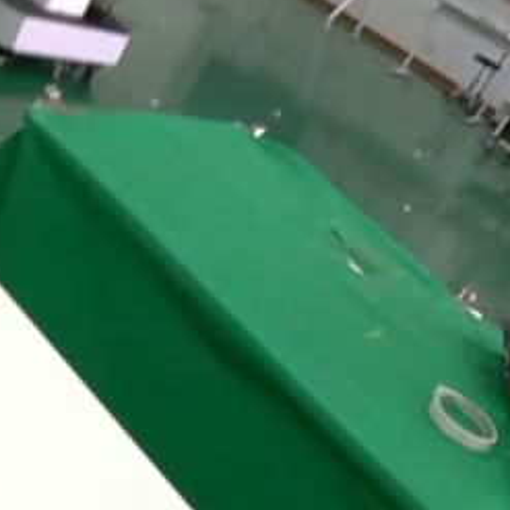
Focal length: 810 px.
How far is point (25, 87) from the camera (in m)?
3.142
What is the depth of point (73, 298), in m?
1.106
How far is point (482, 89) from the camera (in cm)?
701.0
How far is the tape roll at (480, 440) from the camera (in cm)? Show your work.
True span: about 9.1 cm
Opposite edges: (432, 396), (493, 446)
Apparent span = sqrt((493 - 432)^2 + (446 - 396)^2) = 79 px
Distance = focal length * true span / apparent span = 810 * 9.1 / 79 = 93.3 cm
